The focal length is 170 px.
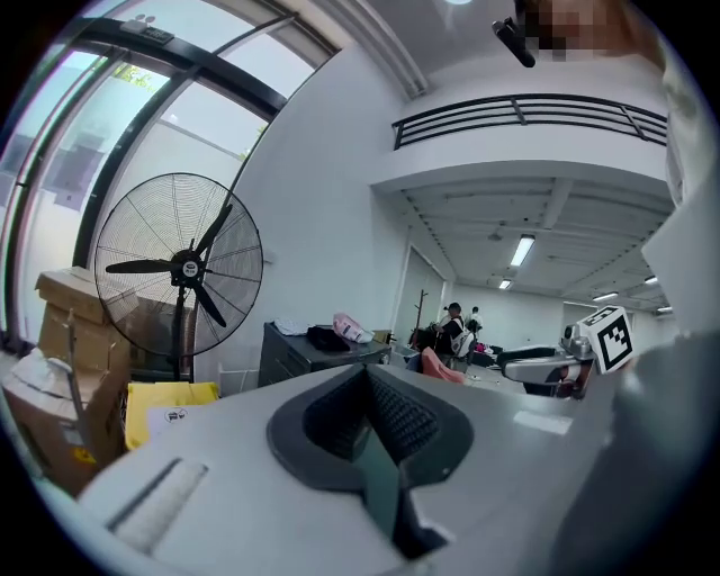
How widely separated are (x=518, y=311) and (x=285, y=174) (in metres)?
6.386

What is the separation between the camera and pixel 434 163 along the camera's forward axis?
130.4 cm

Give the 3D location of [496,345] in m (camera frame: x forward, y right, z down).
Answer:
(4.295, 4.136, 1.873)

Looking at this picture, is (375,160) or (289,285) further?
(375,160)

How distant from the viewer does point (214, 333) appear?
2.131ft

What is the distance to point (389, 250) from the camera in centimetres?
224.2

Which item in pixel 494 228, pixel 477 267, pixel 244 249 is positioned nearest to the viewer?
pixel 244 249

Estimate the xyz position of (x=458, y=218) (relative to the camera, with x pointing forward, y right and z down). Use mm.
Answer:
(2345, 1488, -1040)

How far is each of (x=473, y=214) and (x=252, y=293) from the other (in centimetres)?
274.6

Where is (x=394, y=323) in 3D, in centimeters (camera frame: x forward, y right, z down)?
(252.9, 48.1, 57.9)

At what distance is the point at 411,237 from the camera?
2.645 m

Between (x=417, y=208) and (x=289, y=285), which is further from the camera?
(x=417, y=208)

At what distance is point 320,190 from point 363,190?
0.581 metres

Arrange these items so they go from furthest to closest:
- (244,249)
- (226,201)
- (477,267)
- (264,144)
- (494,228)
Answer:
(477,267), (494,228), (264,144), (244,249), (226,201)

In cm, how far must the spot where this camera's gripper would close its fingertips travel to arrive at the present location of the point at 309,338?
75.4

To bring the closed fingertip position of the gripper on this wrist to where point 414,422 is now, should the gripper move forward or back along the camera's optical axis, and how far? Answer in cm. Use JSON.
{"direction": "back", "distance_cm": 4.6}

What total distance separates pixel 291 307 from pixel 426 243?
286.6 cm

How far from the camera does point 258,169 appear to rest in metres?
0.897

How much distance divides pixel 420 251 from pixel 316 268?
2.505 metres

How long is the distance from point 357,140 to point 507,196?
1825mm

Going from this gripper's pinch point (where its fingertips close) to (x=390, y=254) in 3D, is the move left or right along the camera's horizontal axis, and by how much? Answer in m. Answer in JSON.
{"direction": "right", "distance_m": 0.376}

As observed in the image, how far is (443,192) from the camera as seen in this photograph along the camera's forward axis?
1900 millimetres

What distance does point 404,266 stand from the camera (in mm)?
2576

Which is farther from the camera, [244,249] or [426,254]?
[426,254]

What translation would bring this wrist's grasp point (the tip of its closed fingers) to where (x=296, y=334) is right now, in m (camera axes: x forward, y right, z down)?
(0.675, -0.333, 0.188)

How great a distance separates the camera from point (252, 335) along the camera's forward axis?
40.90 inches

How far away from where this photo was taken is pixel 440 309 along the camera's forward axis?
17.545 ft
